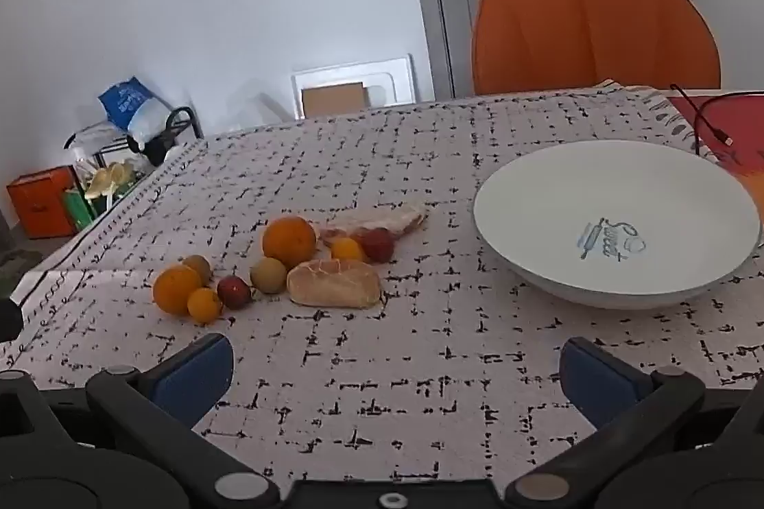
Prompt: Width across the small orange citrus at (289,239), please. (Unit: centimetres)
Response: Close to 4.2 centimetres.

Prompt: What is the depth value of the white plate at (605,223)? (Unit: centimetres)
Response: The white plate at (605,223) sits about 35.9 centimetres away.

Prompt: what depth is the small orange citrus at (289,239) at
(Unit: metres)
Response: Close to 0.380 metres.

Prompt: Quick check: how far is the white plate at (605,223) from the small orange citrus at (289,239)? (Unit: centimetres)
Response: Roughly 23.7 centimetres in a straight line.

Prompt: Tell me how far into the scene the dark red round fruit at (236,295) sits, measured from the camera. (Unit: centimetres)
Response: Roughly 35.1 centimetres from the viewpoint.

